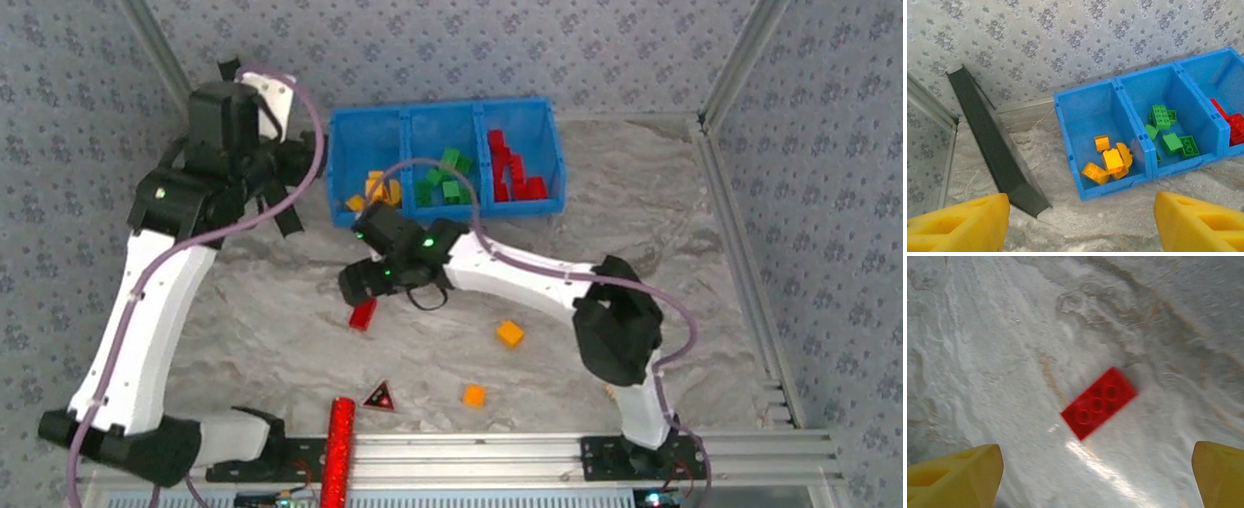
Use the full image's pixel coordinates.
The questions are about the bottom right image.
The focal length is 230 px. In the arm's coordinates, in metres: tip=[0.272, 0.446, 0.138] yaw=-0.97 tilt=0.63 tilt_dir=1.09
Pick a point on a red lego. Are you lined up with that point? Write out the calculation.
Red lego: at (1098, 403)
Where the gripper would land, going straight down: (1140, 420)
Offset right in the image ≈ -0.031 m
Offset up in the image ≈ 0.017 m
Image right, in the arm's axes = (cos(yaw), sin(yaw)) = (cos(-0.97), sin(-0.97)) = (0.565, -0.825)
Image up, in the arm's axes = (-sin(yaw), cos(yaw)) = (0.825, 0.565)
Move = offset right * image right + offset up * image up = -0.031 * (0.565, -0.825) + 0.017 * (0.825, 0.565) = (-0.003, 0.035) m
New position = tip + move = (0.272, 0.446) + (-0.003, 0.035) = (0.269, 0.481) m
Length of the move = sqrt((-0.003)^2 + 0.035^2) = 0.035 m
Lined up (within 0.02 m)? 0.035 >= 0.02, so no
